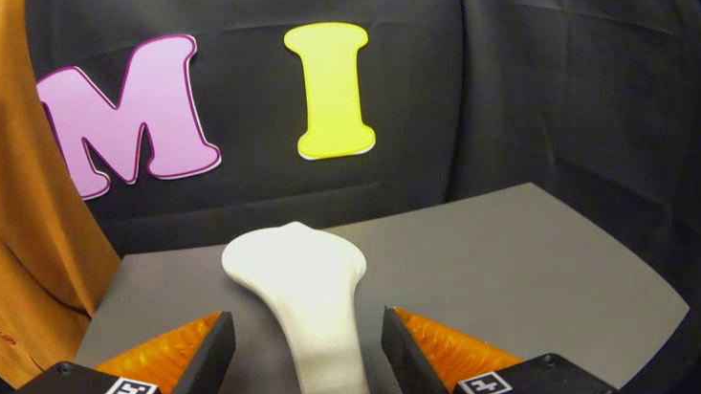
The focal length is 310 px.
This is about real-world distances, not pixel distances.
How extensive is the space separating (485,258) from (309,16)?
599 mm

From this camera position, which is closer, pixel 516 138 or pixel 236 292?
pixel 236 292

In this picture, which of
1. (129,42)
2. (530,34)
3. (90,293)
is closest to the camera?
(90,293)

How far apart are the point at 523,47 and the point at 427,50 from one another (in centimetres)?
26.3

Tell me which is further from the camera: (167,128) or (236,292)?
(167,128)

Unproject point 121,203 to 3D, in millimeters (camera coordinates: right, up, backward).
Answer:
(-510, -21, -570)

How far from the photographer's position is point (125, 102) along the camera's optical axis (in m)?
0.48

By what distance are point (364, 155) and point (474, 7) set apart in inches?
21.78

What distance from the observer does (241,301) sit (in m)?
0.25

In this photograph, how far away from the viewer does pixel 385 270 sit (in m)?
0.28

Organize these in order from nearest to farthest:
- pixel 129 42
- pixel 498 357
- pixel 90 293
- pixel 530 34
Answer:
pixel 498 357, pixel 90 293, pixel 129 42, pixel 530 34

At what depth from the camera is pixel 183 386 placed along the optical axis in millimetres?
72

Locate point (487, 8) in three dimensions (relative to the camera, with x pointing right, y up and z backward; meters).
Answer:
(0.379, 0.546, -0.612)

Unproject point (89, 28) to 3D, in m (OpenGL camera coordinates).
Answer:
(-0.498, 0.385, -0.360)

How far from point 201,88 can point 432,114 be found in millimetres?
563

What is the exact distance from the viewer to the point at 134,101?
486 mm

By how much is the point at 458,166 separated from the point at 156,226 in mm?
827

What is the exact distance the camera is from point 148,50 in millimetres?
448

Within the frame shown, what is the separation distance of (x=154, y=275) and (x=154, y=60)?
479mm

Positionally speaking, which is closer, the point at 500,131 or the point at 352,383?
the point at 352,383

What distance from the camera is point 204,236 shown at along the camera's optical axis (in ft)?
2.27

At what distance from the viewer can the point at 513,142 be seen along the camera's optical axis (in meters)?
0.76

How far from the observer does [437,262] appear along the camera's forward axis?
29.1 cm
